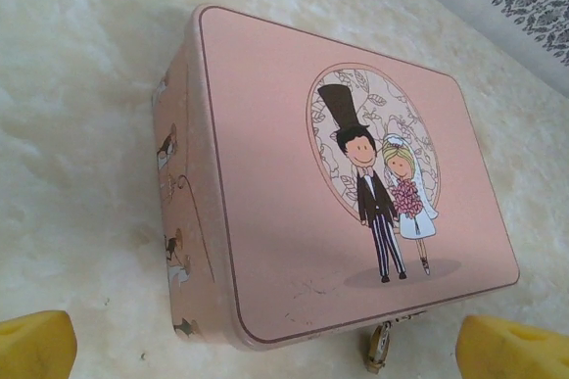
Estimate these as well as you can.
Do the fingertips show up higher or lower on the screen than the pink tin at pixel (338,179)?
Lower.

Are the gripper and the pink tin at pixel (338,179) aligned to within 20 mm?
No

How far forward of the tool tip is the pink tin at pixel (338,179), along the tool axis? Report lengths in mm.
Roughly 128 mm.

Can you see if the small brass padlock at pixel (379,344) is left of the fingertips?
No

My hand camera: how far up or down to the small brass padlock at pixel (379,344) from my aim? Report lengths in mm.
150 mm down.

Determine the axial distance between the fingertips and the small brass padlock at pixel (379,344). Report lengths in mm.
Roughly 133 mm.

